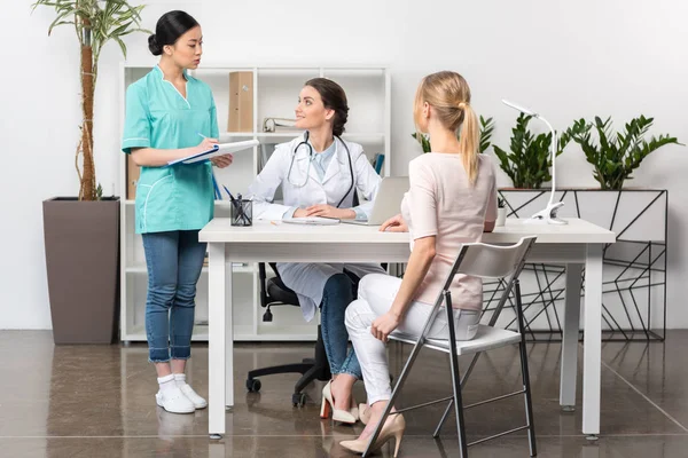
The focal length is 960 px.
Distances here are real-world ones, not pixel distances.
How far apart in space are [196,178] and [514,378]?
1.86 m

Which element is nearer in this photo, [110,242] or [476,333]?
[476,333]

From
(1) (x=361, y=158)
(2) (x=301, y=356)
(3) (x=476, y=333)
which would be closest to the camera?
(3) (x=476, y=333)

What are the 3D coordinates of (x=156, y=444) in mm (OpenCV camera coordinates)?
(-708, 817, 3635)

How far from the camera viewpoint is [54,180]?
227 inches

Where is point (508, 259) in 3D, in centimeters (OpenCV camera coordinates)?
(55, 10, 321)

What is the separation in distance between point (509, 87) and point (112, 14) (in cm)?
235

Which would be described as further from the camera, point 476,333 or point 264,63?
point 264,63

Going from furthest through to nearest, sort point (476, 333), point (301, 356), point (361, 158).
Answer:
1. point (301, 356)
2. point (361, 158)
3. point (476, 333)

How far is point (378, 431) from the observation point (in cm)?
341

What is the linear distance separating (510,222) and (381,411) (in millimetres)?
986

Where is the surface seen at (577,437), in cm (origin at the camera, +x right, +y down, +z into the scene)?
(91, 82, 375)

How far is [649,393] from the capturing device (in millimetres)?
4449

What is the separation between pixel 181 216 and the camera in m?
3.99

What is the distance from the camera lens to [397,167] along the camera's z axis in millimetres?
5824

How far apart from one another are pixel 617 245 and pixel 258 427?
117 inches

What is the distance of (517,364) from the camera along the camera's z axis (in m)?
5.01

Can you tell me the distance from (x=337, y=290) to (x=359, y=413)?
0.51 meters

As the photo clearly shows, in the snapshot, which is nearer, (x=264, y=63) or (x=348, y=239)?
(x=348, y=239)

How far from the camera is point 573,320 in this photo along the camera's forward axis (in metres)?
4.06

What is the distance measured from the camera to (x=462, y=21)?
18.9ft

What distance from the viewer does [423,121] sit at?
133 inches

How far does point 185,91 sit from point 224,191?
1.76 metres
